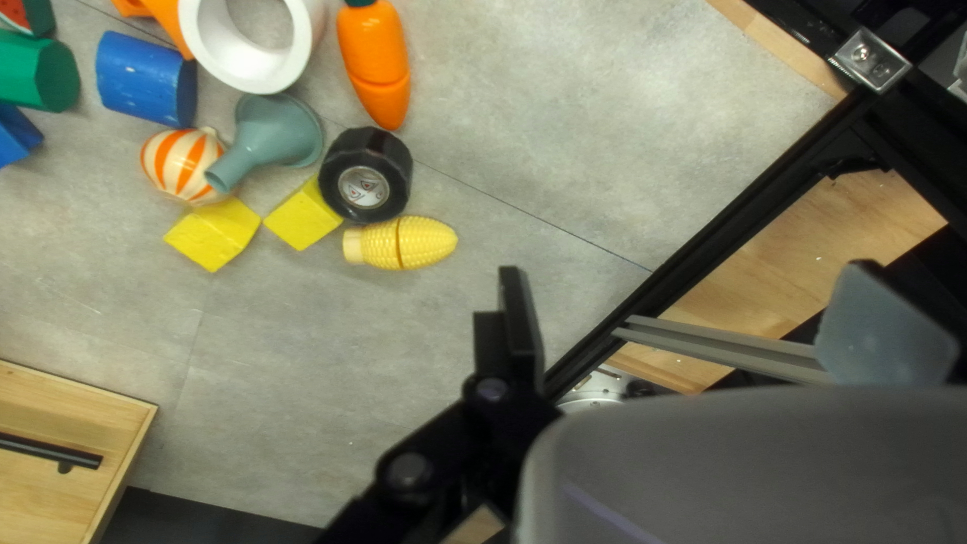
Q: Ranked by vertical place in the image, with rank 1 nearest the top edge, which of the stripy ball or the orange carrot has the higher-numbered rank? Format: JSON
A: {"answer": "the stripy ball"}
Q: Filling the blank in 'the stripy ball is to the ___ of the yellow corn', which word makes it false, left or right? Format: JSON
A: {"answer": "right"}
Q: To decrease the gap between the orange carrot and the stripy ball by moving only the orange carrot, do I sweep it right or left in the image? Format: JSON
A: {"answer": "left"}
